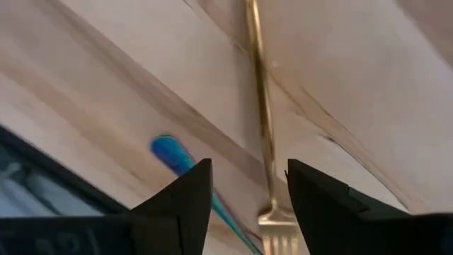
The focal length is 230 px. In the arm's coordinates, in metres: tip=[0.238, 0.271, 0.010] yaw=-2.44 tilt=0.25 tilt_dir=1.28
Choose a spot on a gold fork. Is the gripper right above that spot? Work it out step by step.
Gold fork: pixel (265, 142)
Going straight down, the gripper lands at: (257, 148)
Error right in the image ~ 0.005 m
Error up in the image ~ 0.004 m
Image right, in the arm's axes = (cos(yaw), sin(yaw)) = (cos(-2.44), sin(-2.44)) = (-0.764, -0.645)
Image up, in the arm's axes = (-sin(yaw), cos(yaw)) = (0.645, -0.764)
Move = error right * image right + error up * image up = 0.005 * (-0.764, -0.645) + 0.004 * (0.645, -0.764) = (-0.001, -0.006) m
Goal = tip + move = (0.238, 0.271) + (-0.001, -0.006) = (0.237, 0.265) m
Length of the move = sqrt((-0.001)**2 + (-0.006)**2) = 0.006 m
Lined up (within 0.02 m)? 0.006 < 0.02, so yes
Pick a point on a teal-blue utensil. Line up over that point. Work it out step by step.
Teal-blue utensil: pixel (170, 151)
Going straight down, the gripper lands at: (257, 148)
Error right in the image ~ -0.048 m
Error up in the image ~ -0.007 m
Image right, in the arm's axes = (cos(yaw), sin(yaw)) = (cos(-2.44), sin(-2.44)) = (-0.764, -0.645)
Image up, in the arm's axes = (-sin(yaw), cos(yaw)) = (0.645, -0.764)
Move = error right * image right + error up * image up = -0.048 * (-0.764, -0.645) + (-0.007) * (0.645, -0.764) = (0.032, 0.036) m
Goal = tip + move = (0.238, 0.271) + (0.032, 0.036) = (0.270, 0.307) m
Length of the move = sqrt(0.032**2 + 0.036**2) = 0.048 m
Already lined up (within 0.02 m)? 0.048 >= 0.02, so no
